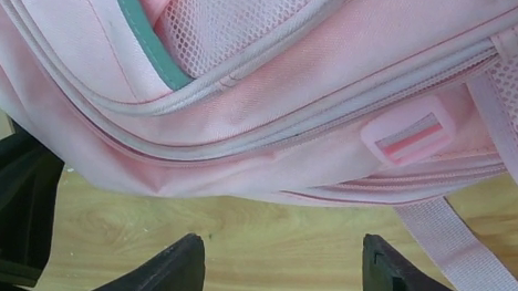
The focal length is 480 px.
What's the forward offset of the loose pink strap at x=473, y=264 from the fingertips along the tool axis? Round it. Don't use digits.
five centimetres
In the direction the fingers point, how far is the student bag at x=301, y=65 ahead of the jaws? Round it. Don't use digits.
five centimetres
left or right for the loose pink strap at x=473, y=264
right
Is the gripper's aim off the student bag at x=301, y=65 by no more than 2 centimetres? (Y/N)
N
